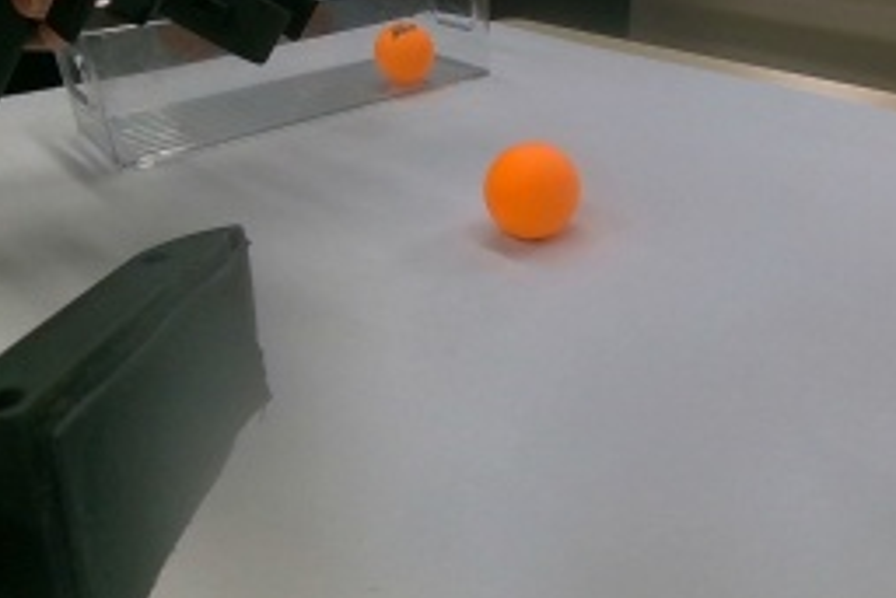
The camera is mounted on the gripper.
The span of the orange ball located at x=530, y=183 from edge to edge is 0.037 metres.
The orange ball located at x=530, y=183 is at a depth of 0.296 metres.
